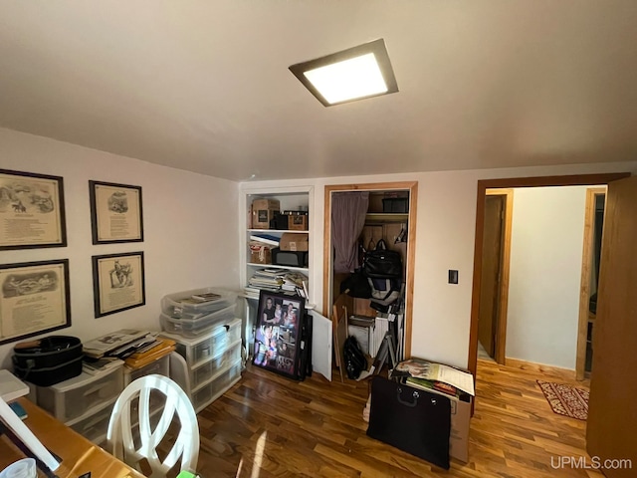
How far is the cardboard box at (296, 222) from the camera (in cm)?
276.6
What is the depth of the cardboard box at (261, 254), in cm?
301.6
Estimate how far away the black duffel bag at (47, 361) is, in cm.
138.1
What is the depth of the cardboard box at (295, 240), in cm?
280.1
